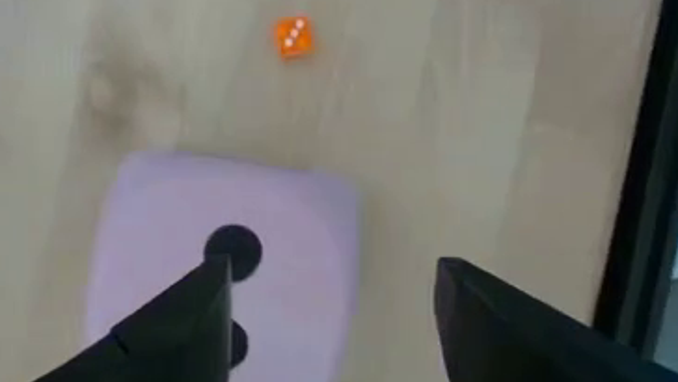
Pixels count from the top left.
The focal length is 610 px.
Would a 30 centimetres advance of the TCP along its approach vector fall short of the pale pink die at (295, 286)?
No
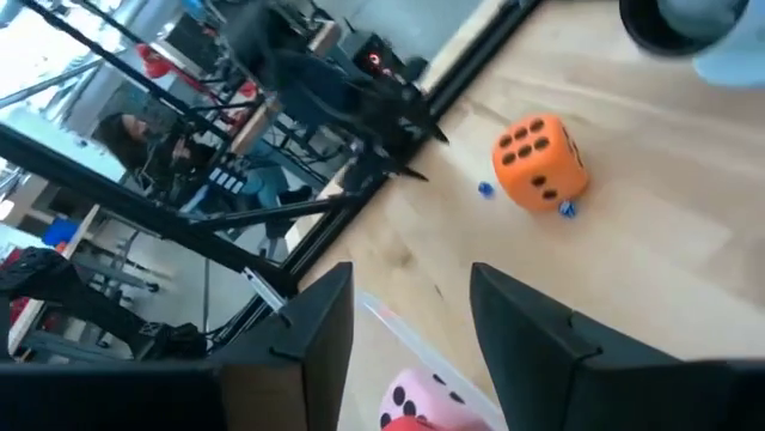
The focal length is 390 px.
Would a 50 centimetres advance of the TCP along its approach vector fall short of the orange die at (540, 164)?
No
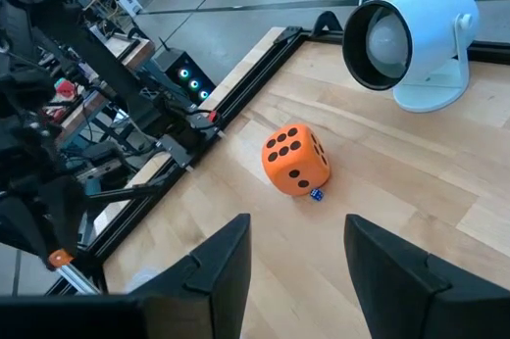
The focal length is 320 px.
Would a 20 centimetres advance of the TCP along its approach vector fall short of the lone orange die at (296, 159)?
Yes
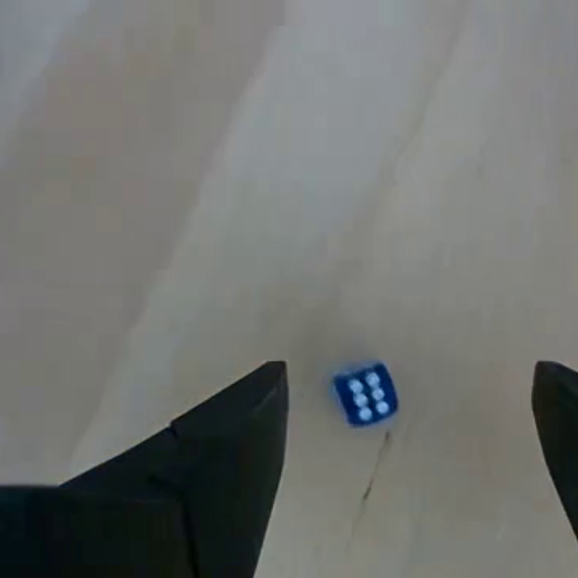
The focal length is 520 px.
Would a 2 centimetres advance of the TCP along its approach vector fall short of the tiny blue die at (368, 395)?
Yes
